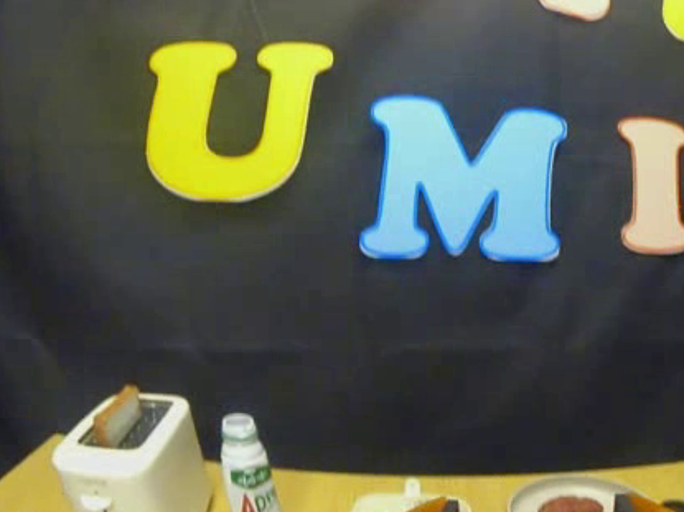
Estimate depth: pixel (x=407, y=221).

Somewhere near 87.0 cm.

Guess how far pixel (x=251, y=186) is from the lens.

It's 86.3 cm away.

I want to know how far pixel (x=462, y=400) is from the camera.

89.6 cm or so.

